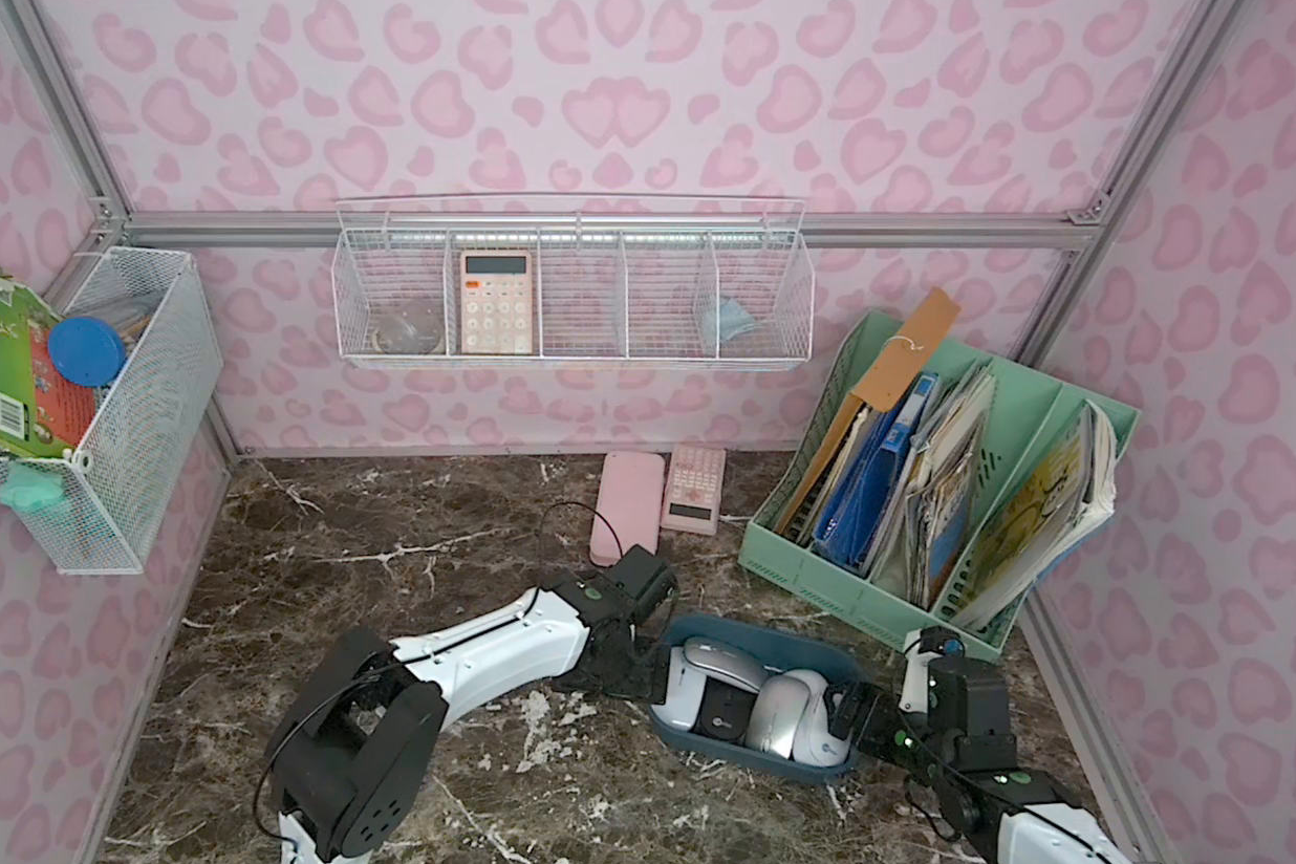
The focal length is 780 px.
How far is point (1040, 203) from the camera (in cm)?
96.9
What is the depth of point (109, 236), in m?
0.916
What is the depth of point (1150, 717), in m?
0.931
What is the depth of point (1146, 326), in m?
0.925
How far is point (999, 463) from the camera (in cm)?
103.9
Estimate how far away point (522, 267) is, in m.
0.953
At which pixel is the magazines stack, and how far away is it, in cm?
(944, 458), 89.7 cm
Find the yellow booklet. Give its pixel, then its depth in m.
(1079, 489), 0.823 m
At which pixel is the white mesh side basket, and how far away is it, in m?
(108, 519), 0.753 m
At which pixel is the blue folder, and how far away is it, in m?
(857, 494), 0.961 m
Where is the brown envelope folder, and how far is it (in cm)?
(898, 374), 84.5 cm
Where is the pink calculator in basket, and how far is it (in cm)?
(495, 286), 95.6 cm
